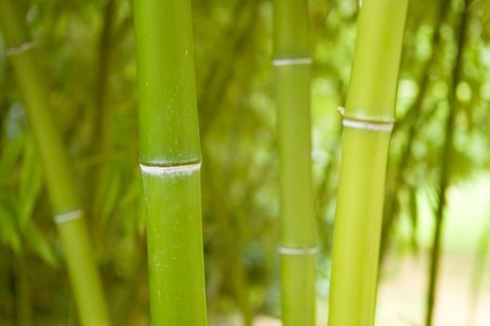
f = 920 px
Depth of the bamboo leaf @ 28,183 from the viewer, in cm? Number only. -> 125.3
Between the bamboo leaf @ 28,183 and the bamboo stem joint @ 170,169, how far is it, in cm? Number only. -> 47.1
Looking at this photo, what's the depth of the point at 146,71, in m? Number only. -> 0.825
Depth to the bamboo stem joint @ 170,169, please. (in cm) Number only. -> 84.0
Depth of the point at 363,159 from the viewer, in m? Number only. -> 0.849
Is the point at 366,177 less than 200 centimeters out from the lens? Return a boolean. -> true
